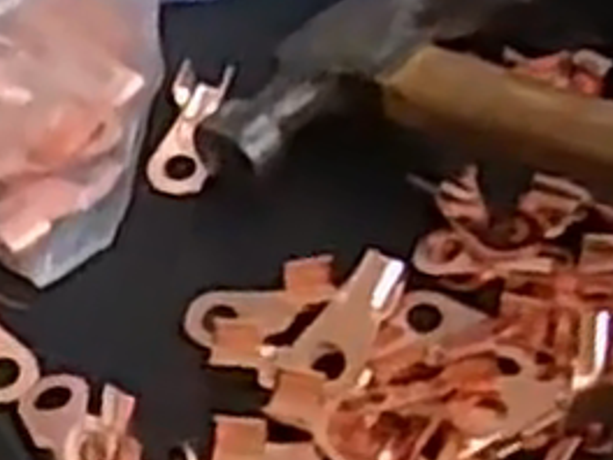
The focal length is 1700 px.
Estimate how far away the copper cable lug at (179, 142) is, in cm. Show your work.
Endpoints: (189, 61), (161, 194)
Actual size ≈ 4.0 cm
Apparent size = √((189 - 161)² + (194 - 61)²) = 136 px
Depth = focal length · actual size / apparent size = 1700 · 4.0 / 136 = 50.0 cm
